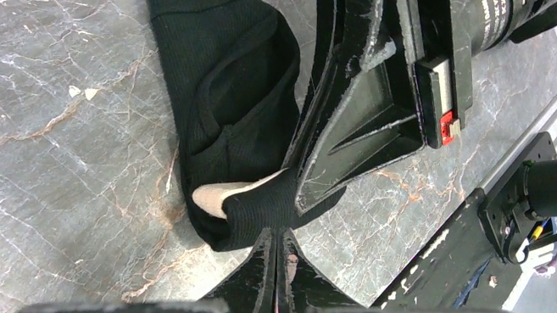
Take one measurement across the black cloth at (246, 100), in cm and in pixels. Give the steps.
Real size ≈ 7.1 cm
Edge pixels: (176, 122), (293, 86)
Size in pixels = √((293 - 176)² + (122 - 86)²) = 122 px
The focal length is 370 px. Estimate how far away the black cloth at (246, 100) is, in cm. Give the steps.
Distance = focal length · real size / size in pixels = 370 · 7.1 / 122 = 21.5 cm
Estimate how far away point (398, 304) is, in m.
0.290
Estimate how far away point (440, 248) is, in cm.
32.7
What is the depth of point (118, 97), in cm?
18.9
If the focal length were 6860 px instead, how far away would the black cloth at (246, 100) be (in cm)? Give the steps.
Distance = focal length · real size / size in pixels = 6860 · 7.1 / 122 = 399.2 cm
